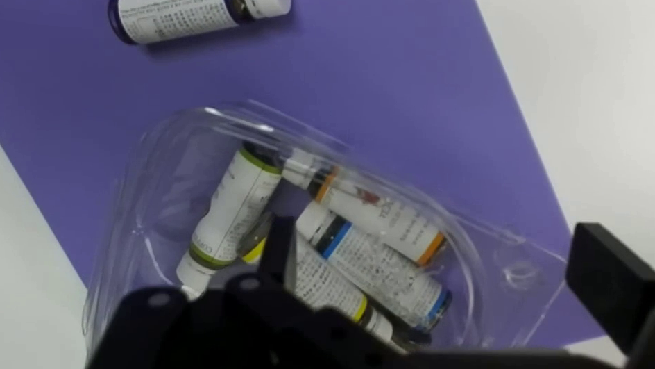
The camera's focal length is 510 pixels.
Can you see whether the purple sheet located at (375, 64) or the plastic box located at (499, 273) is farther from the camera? The purple sheet
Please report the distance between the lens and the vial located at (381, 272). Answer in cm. 23.1 cm
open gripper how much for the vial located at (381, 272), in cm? 2.3 cm
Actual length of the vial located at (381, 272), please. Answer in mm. 79 mm
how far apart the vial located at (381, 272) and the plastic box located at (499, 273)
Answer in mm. 67 mm
